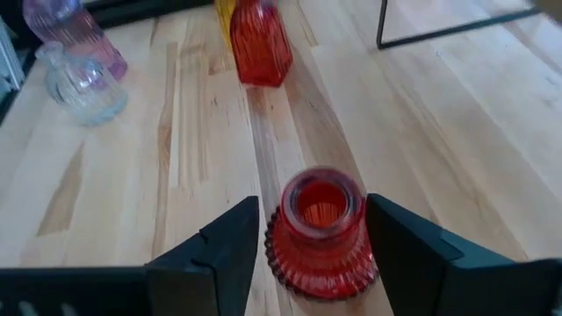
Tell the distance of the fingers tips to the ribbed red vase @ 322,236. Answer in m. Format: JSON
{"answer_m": 0.013}
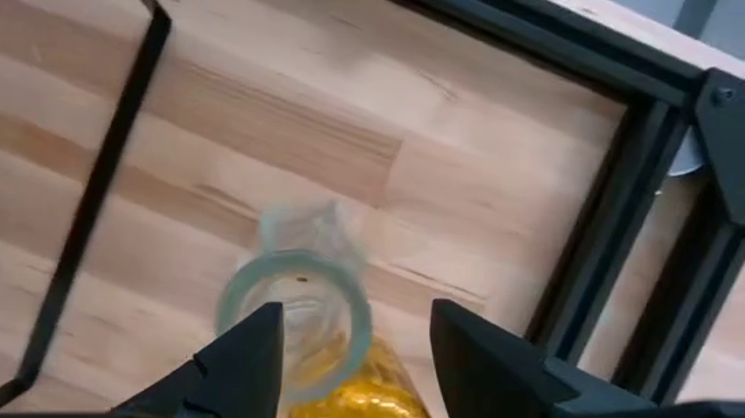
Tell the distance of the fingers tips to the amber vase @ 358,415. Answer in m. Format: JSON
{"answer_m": 0.067}
